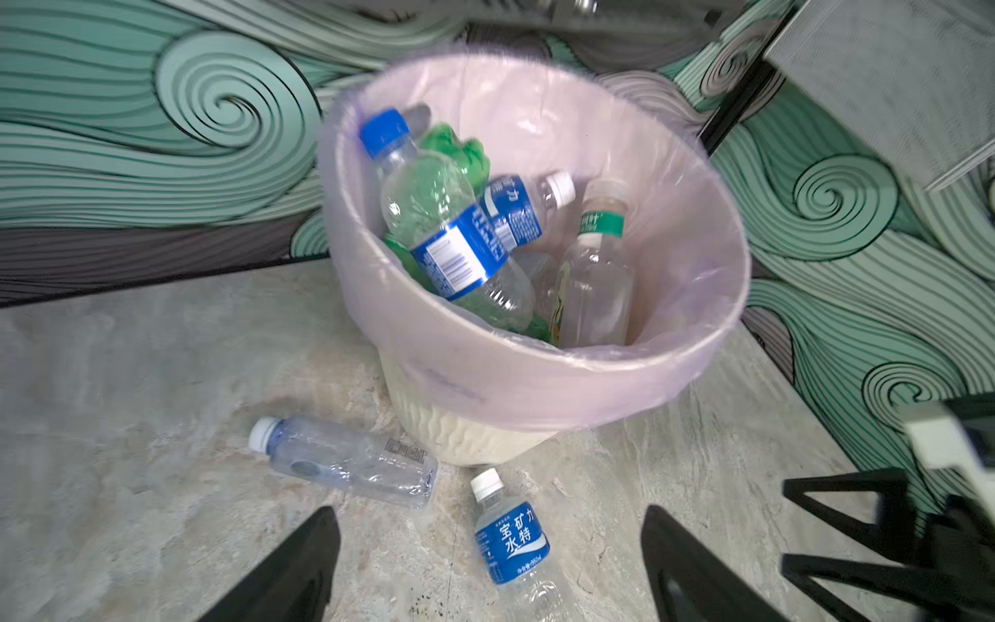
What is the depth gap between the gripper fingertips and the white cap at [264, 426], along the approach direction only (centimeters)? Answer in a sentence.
Ignoring sideways offset, the white cap at [264, 426] is ahead of the fingertips along the gripper's pointing direction by 20.5 centimeters.
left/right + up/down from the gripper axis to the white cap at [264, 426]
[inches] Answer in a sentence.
The alignment correction needed for the white cap at [264, 426] in the tool frame is 8.6 inches left and 6.1 inches down.
